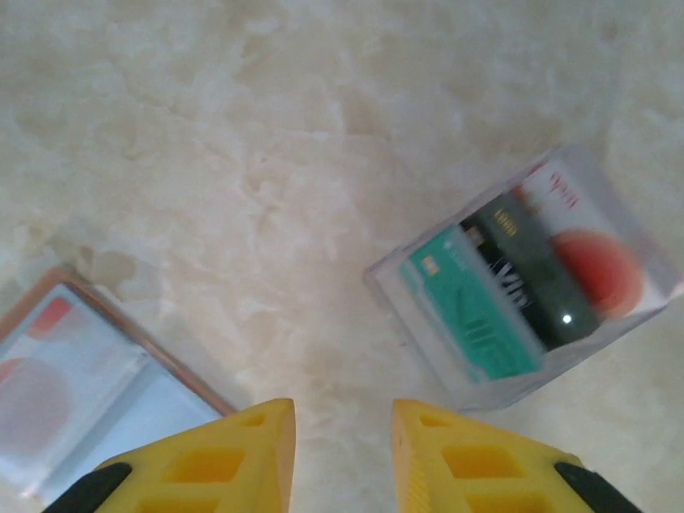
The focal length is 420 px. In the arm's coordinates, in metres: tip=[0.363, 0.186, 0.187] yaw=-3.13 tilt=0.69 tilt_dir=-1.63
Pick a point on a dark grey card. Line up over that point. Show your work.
Dark grey card: pixel (529, 278)
Spot straight below the gripper: (326, 384)
Offset right in the picture ≈ 0.108 m
Offset up in the picture ≈ 0.056 m
Picture right, in the arm's axes = (cos(yaw), sin(yaw)) = (cos(-3.13), sin(-3.13)) = (-1.000, -0.012)
Picture up, in the arm's axes = (-sin(yaw), cos(yaw)) = (0.012, -1.000)
Move = offset right · picture right + offset up · picture up = 0.108 · (-1.000, -0.012) + 0.056 · (0.012, -1.000) = (-0.107, -0.057) m
Goal = tip + move = (0.363, 0.186) + (-0.107, -0.057) = (0.256, 0.129) m
Distance to move = √((-0.107)² + (-0.057)²) = 0.121 m
Lined up already (within 0.02 m)? 0.121 ≥ 0.02, so no
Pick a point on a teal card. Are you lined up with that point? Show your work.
Teal card: pixel (470, 310)
Spot straight below the gripper: (326, 384)
Offset right in the picture ≈ 0.078 m
Offset up in the picture ≈ 0.040 m
Picture right, in the arm's axes = (cos(yaw), sin(yaw)) = (cos(-3.13), sin(-3.13)) = (-1.000, -0.012)
Picture up, in the arm's axes = (-sin(yaw), cos(yaw)) = (0.012, -1.000)
Move = offset right · picture right + offset up · picture up = 0.078 · (-1.000, -0.012) + 0.040 · (0.012, -1.000) = (-0.078, -0.041) m
Goal = tip + move = (0.363, 0.186) + (-0.078, -0.041) = (0.285, 0.145) m
Distance to move = √((-0.078)² + (-0.041)²) = 0.088 m
Lined up (within 0.02 m)? 0.088 ≥ 0.02, so no
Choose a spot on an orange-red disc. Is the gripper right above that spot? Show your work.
Orange-red disc: pixel (588, 251)
Spot straight below the gripper: (326, 384)
Offset right in the picture ≈ 0.135 m
Offset up in the picture ≈ 0.068 m
Picture right, in the arm's axes = (cos(yaw), sin(yaw)) = (cos(-3.13), sin(-3.13)) = (-1.000, -0.012)
Picture up, in the arm's axes = (-sin(yaw), cos(yaw)) = (0.012, -1.000)
Move = offset right · picture right + offset up · picture up = 0.135 · (-1.000, -0.012) + 0.068 · (0.012, -1.000) = (-0.134, -0.070) m
Goal = tip + move = (0.363, 0.186) + (-0.134, -0.070) = (0.229, 0.116) m
Distance to move = √((-0.134)² + (-0.070)²) = 0.151 m
Lined up (within 0.02 m)? 0.151 ≥ 0.02, so no
